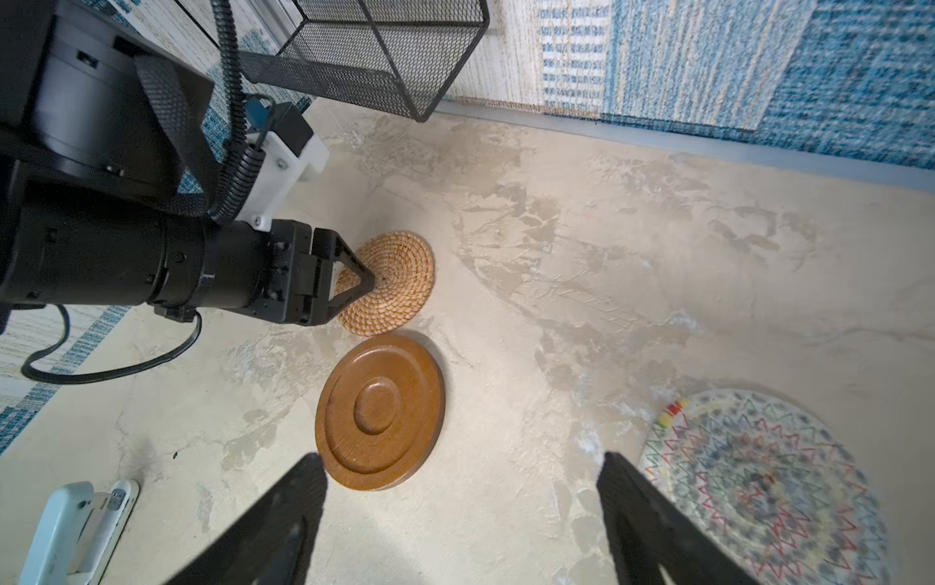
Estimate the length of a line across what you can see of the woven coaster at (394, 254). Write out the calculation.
Physical size ~ 10.4 cm
Opposite edges: (376, 335), (404, 231)
Size in the image = sqrt((404 - 376)**2 + (335 - 231)**2) = 108 px
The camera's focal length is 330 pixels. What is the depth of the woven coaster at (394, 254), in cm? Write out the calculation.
Distance = focal length * physical size / size in the image = 330 * 10.4 / 108 = 31.8 cm
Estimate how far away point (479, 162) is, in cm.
35.7
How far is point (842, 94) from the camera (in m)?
0.236
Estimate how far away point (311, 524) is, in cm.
8.7
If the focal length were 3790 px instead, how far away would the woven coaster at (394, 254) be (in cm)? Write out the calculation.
Distance = focal length * physical size / size in the image = 3790 * 10.4 / 108 = 365.0 cm
